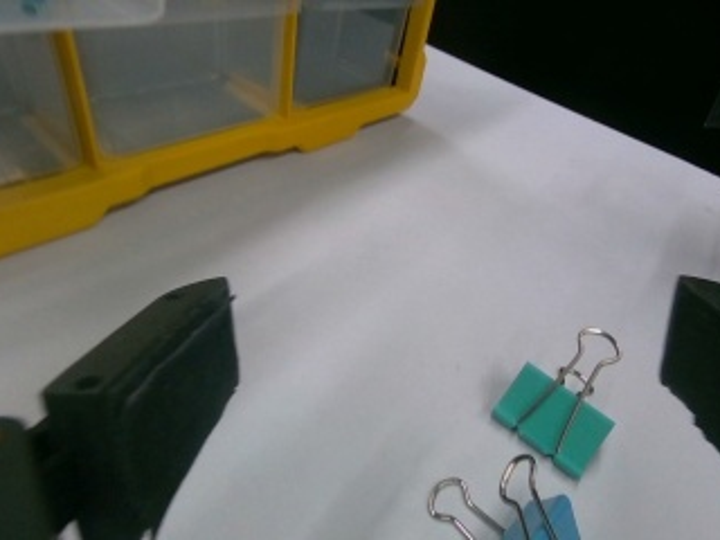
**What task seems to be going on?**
The gripper seems to be picking up binder clips from the table.

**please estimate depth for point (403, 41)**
About 38.0 cm

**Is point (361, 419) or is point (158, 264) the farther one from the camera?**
Point (158, 264)

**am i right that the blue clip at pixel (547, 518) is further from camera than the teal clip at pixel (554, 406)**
No

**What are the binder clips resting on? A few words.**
On the white tabletop

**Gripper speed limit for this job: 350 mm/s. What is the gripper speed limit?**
The gripper speed limit is 350 mm/s.

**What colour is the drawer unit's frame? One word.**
Yellow

